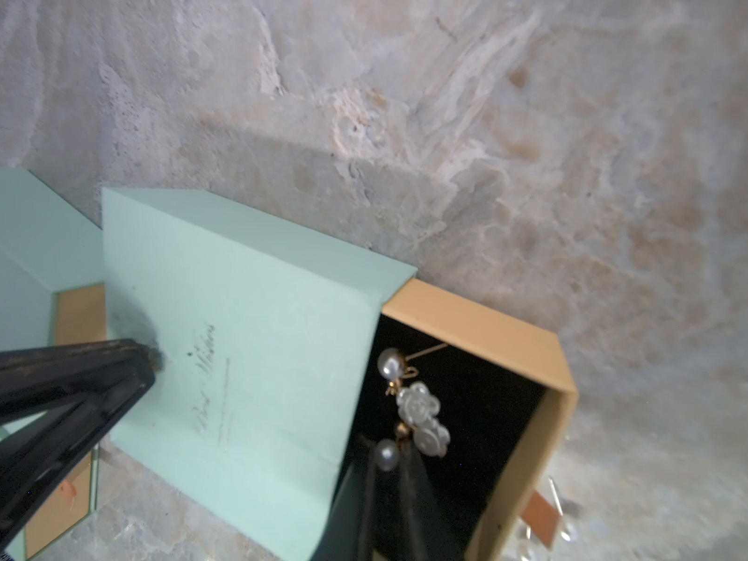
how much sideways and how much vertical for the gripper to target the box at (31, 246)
Move 142 mm to the left and 44 mm up to align with the box at (31, 246).

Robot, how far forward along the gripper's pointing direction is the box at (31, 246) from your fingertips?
The box at (31, 246) is 52 mm ahead.

